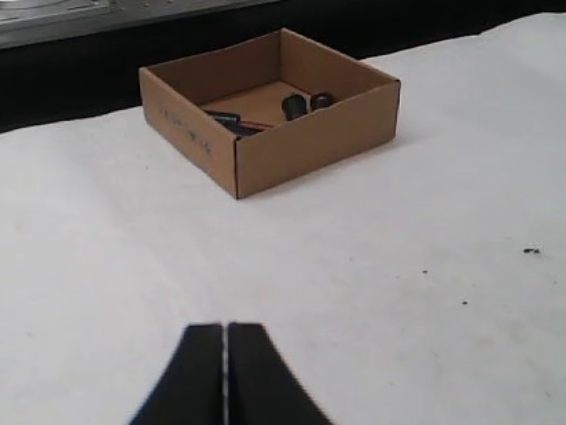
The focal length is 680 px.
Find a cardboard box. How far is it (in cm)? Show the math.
Pixel: (311, 143)
Edge pixels: (167, 140), (394, 77)
Apparent size = sqrt((394 - 167)**2 + (140 - 77)**2) = 236 px
Actual size ~ 18.2 cm
Depth = focal length * actual size / apparent size = 680 * 18.2 / 236 = 52.4 cm
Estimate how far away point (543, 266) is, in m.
0.404
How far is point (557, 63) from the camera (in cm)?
63.2
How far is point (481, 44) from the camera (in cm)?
68.0
